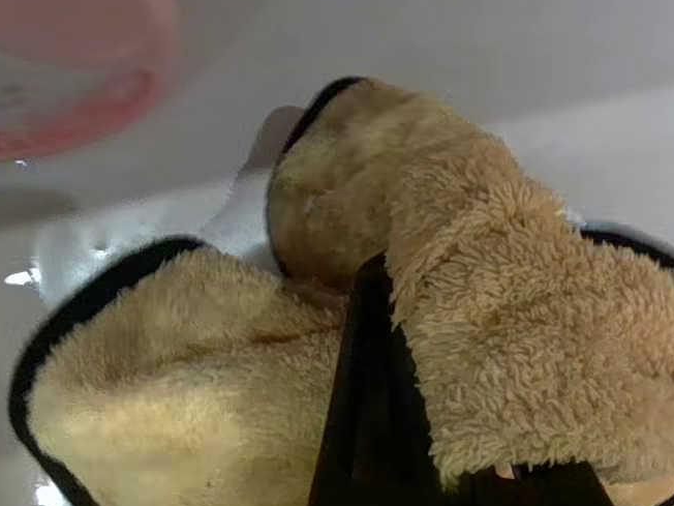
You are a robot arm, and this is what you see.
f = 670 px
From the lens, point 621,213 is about 0.23m away.
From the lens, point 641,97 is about 0.23m away.
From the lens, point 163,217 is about 0.23m away.
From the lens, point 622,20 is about 0.23m away.
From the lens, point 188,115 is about 0.22m away.
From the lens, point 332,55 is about 0.23m away.
